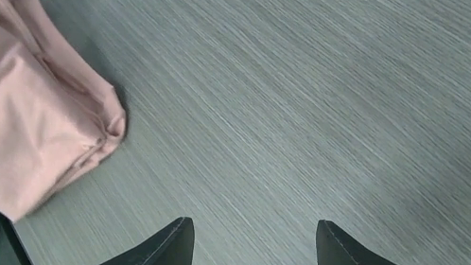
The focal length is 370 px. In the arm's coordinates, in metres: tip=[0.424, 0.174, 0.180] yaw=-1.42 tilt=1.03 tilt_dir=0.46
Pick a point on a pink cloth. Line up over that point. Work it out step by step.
Pink cloth: at (41, 118)
Spot straight below the gripper: (347, 222)
Gap right in the picture: about -0.317 m
Gap up in the picture: about 0.107 m
Picture right, in the arm's axes = (cos(yaw), sin(yaw)) = (cos(-1.42), sin(-1.42)) = (0.150, -0.989)
Picture up, in the arm's axes = (-sin(yaw), cos(yaw)) = (0.989, 0.150)
Move = gap right * picture right + gap up * picture up = -0.317 * (0.150, -0.989) + 0.107 * (0.989, 0.150) = (0.058, 0.330) m
New position = tip + move = (0.424, 0.174) + (0.058, 0.330) = (0.482, 0.504) m
Distance to move = sqrt(0.058^2 + 0.330^2) = 0.335 m
Lined up before the move (within 0.02 m)? 0.335 >= 0.02, so no
